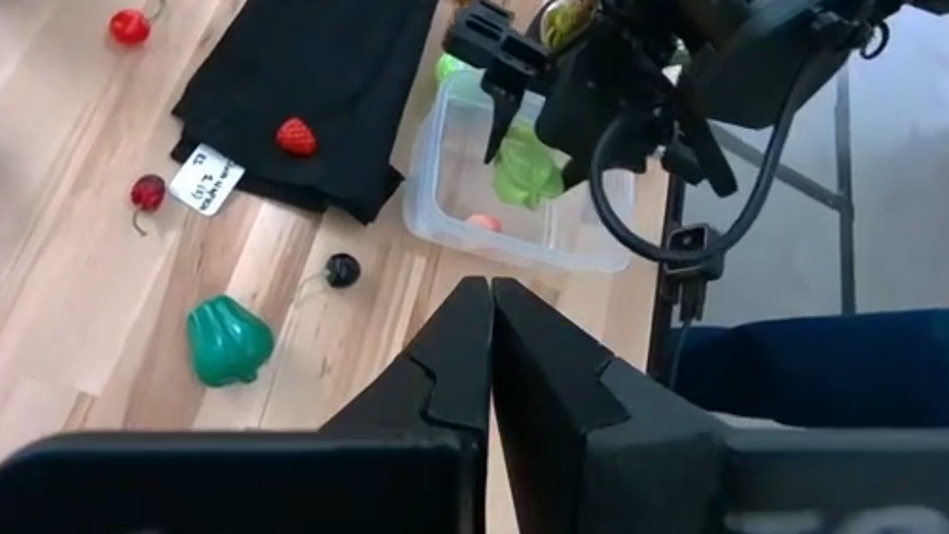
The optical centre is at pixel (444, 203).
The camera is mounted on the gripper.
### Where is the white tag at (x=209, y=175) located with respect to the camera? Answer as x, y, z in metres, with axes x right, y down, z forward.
(-0.164, -0.019, 0.429)

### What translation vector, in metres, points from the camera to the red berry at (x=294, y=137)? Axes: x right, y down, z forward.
(-0.108, -0.047, 0.446)

